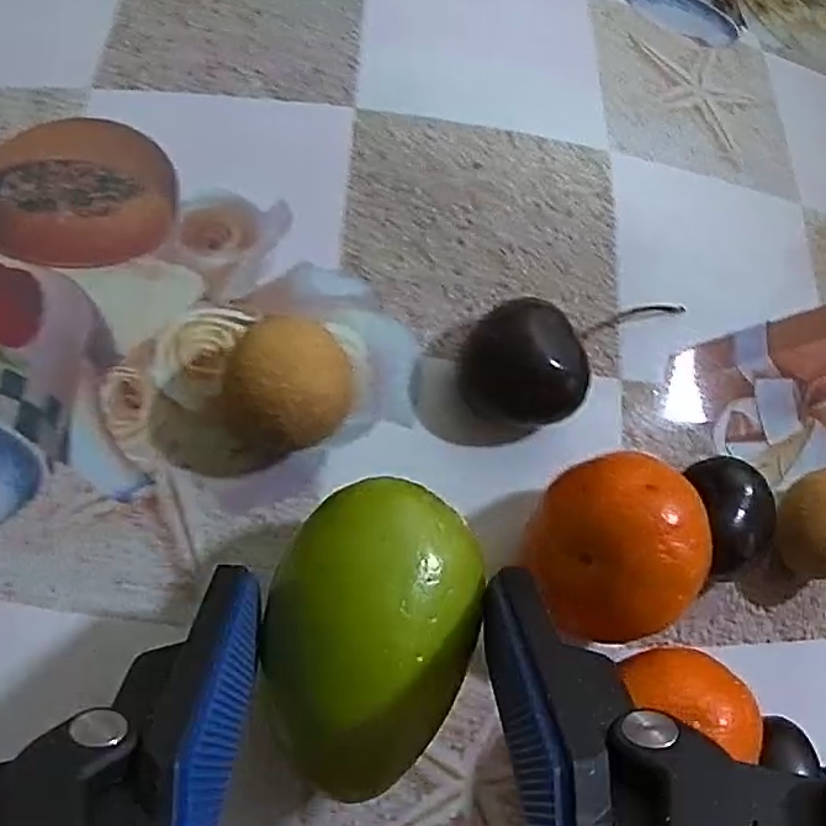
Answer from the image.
Prompt: Can I get the width of the green fruit seen at (374, 599)? Reply in plain English.
Response: Somewhere near 3.4 centimetres.

